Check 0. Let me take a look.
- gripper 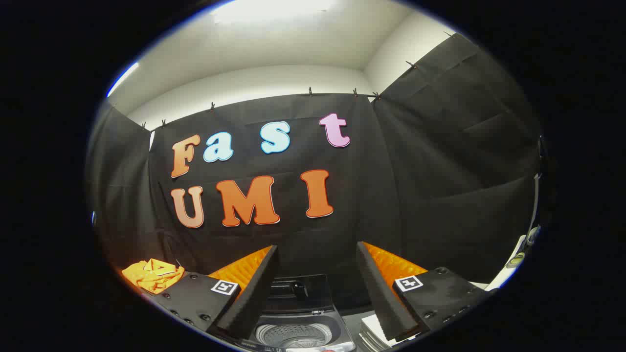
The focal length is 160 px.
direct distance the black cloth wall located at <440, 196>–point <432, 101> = 65.1 cm
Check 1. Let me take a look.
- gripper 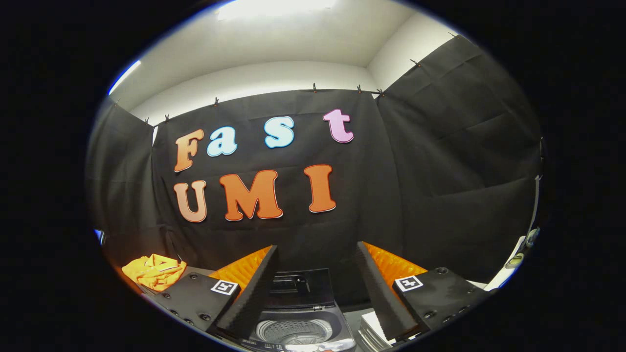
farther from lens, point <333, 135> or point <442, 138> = point <333, 135>
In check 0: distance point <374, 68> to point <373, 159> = 155.9 cm
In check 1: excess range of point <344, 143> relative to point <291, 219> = 13.9 cm
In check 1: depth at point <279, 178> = 93.6 cm
